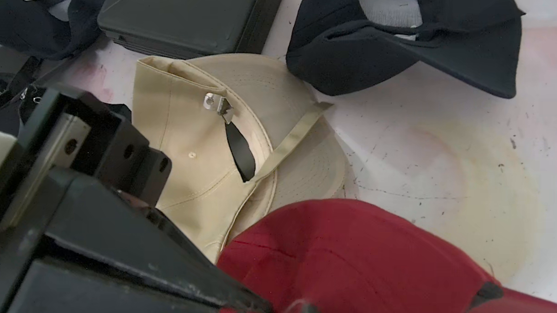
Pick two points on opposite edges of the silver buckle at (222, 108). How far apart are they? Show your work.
True size: about 3.3 cm
Edges: (205, 96), (233, 115)
Apparent size = sqrt((233 - 205)^2 + (115 - 96)^2) = 34 px
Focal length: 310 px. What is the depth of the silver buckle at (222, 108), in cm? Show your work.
Distance = focal length * true size / apparent size = 310 * 3.3 / 34 = 30.1 cm
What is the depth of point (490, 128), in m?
0.29
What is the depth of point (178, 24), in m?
0.36
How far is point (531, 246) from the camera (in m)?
0.26
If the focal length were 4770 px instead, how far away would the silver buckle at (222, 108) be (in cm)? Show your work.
Distance = focal length * true size / apparent size = 4770 * 3.3 / 34 = 463.0 cm
